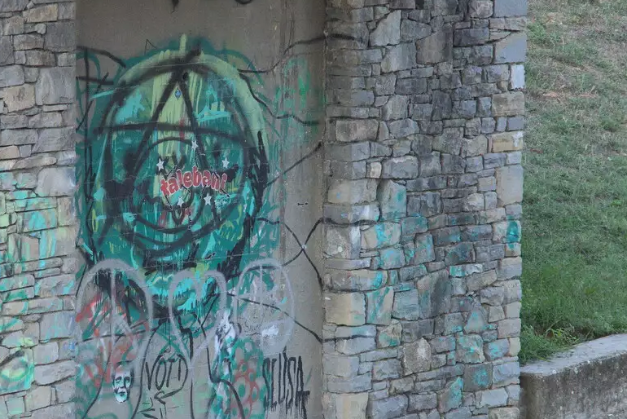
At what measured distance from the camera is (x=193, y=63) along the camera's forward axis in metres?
18.6

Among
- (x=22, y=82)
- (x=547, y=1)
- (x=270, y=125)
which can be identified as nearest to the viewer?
(x=22, y=82)

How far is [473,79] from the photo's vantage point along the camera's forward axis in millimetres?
20838

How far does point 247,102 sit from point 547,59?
41.6 feet

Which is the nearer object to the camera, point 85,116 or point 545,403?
point 85,116

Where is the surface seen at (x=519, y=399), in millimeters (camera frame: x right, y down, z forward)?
(1215, 1119, 21783)

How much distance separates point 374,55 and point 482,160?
1596mm

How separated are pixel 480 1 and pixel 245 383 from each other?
2.78 metres

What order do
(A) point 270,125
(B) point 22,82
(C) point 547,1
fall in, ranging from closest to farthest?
(B) point 22,82 < (A) point 270,125 < (C) point 547,1

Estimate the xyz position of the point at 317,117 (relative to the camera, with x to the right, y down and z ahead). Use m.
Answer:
(0.02, -0.50, 19.94)

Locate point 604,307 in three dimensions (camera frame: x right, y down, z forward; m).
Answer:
(1.92, 0.65, 24.39)

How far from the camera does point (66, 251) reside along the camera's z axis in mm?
17114

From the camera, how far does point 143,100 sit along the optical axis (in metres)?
18.2

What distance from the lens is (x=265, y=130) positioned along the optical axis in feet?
63.8

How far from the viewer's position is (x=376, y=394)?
20.2 metres

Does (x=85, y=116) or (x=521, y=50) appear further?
(x=521, y=50)

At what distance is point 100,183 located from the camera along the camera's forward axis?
17.8 metres

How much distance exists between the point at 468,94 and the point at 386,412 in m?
1.89

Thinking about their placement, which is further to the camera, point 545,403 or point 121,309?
point 545,403

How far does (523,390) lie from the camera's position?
72.1ft

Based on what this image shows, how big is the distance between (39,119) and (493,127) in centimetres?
498

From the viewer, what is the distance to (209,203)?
62.1 ft

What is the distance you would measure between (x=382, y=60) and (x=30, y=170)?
357 centimetres
